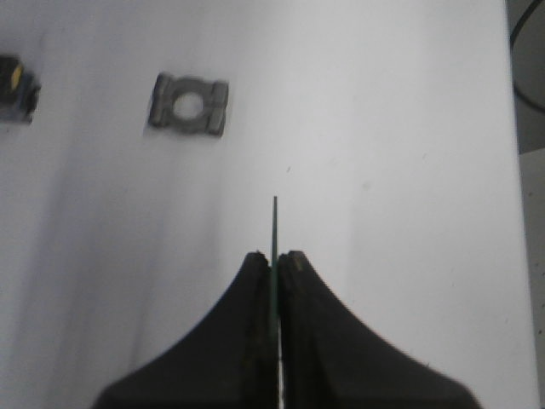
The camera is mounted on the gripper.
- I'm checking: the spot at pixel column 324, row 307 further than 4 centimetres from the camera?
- yep
